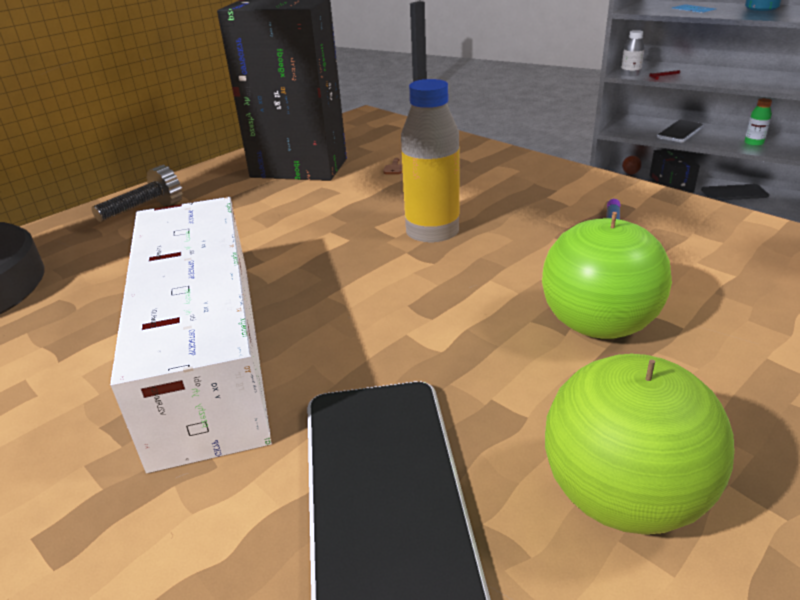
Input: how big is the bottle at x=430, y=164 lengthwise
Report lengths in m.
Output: 0.129 metres
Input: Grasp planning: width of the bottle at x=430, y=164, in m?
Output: 0.045 metres
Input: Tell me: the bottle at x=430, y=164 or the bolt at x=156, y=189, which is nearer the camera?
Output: the bottle
